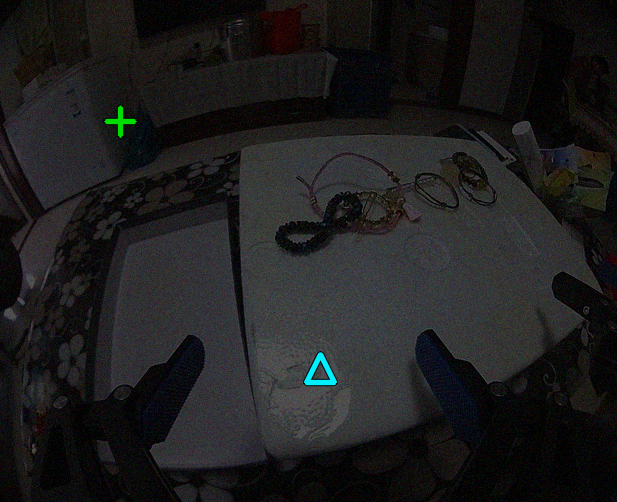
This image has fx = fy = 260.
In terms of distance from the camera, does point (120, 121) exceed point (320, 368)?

Yes

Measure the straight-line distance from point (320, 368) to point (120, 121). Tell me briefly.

Approximately 195.7 centimetres.

